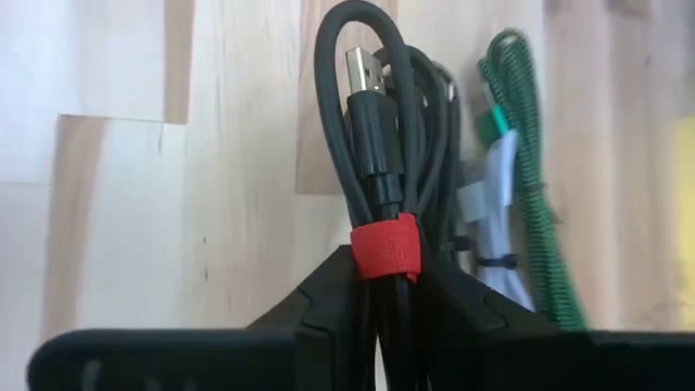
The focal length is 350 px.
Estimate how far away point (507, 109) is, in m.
0.16
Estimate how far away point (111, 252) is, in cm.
13.0
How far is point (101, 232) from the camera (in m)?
0.13
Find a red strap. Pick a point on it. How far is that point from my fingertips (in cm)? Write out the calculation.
Where the fingertips would meet: at (382, 257), depth ≈ 10.9 cm
Red strap: at (384, 240), depth ≈ 8.6 cm
Forward = object depth − fingertip depth = 8.6 − 10.9 = -2.3 cm
Right of the fingertips ≈ -0.1 cm
Down from the fingertips ≈ -0.8 cm
Total distance = √(forward² + right² + down²) = √((-2.3)² + (-0.1)² + (-0.8)²) = 2.4 cm
